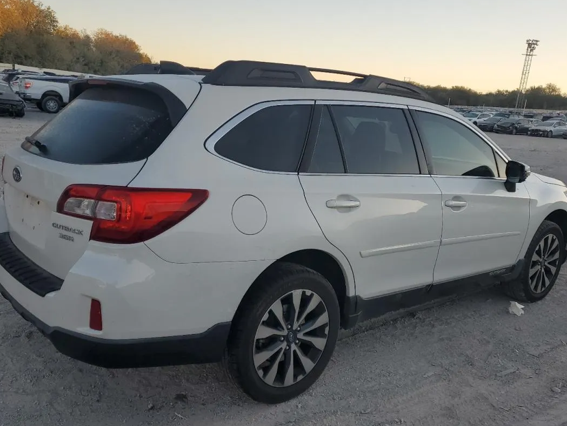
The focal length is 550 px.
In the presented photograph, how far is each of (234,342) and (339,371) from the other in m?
1.00

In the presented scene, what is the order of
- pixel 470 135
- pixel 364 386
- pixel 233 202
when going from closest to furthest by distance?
pixel 233 202, pixel 364 386, pixel 470 135

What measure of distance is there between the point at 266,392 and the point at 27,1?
86153 millimetres

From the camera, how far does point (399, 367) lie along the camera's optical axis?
367cm

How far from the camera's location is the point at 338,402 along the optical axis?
127 inches

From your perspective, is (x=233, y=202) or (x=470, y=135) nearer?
(x=233, y=202)

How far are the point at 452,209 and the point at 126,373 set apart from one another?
242cm

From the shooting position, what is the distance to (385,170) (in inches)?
140

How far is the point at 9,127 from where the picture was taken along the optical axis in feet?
59.2

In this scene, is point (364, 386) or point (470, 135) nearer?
point (364, 386)

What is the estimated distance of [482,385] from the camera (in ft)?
11.4

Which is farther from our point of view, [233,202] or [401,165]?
[401,165]

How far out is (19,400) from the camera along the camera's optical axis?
3063mm

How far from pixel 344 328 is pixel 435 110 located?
1.76m

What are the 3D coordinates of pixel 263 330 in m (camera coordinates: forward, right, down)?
(2.95, -0.11, 0.63)

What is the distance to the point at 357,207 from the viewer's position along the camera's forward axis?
10.6 feet

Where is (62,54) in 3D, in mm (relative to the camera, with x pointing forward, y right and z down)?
(75100, -29238, -21006)

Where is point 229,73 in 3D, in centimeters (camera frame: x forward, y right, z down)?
(305, -29, -76)

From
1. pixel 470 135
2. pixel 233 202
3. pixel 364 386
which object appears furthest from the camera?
pixel 470 135

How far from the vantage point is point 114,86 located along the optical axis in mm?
3136

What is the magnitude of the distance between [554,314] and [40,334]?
4.17 meters

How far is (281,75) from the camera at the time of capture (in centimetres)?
324

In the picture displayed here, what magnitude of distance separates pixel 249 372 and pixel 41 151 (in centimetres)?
166
